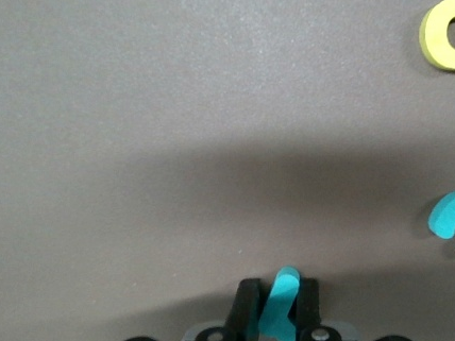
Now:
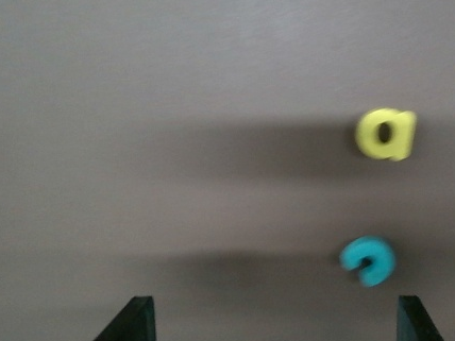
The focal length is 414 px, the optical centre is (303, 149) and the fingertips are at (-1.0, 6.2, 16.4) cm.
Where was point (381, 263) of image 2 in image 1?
out of view
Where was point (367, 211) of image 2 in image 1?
[452, 153]
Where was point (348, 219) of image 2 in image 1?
[427, 168]
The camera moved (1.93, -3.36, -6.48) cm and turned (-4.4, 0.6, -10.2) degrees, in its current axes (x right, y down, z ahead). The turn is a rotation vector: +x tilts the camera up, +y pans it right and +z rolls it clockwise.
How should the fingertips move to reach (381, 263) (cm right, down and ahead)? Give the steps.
Match in image 1: out of view, so can't triangulate
Estimated depth ≈ 21.3 cm
Right of the camera = (x - centre x) · depth / focal length = (381 - 303) · 21.3 / 414 = 4.0 cm
Down from the camera = (y - centre y) · depth / focal length = (263 - 149) · 21.3 / 414 = 5.9 cm
Offset = (right, down, depth) - fingertips = (4.0, 5.9, 21.3) - (-1.0, 6.2, 16.4) = (5.0, -0.3, 4.9) cm
Between the fingers? no
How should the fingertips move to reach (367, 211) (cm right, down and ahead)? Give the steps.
Match in image 1: (452, 153)
Lens distortion: small
With the camera's turn undone = (452, 153) rotated by (4.4, -0.6, 10.2) degrees = (447, 147)
Disparity in x = 447 - 367 = 80 px
Pixels from centre = 447 - 303 = 144 px
Depth = (focal length · move right - pixels from centre · move ahead) / disparity = (414 · 1.93 - 144 · (-6.48)) / 80 = (799.02 - (-933.12)) / 80 = 1732.14 / 80 = 21.7 cm
Right of the camera = (x - centre x) · depth / focal length = (367 - 303) · 21.7 / 414 = 3.4 cm
Down from the camera = (y - centre y) · depth / focal length = (211 - 149) · 21.7 / 414 = 3.2 cm
Offset = (right, down, depth) - fingertips = (3.4, 3.2, 21.7) - (-1.0, 6.2, 16.4) = (4.4, -3.0, 5.3) cm
Between the fingers? no
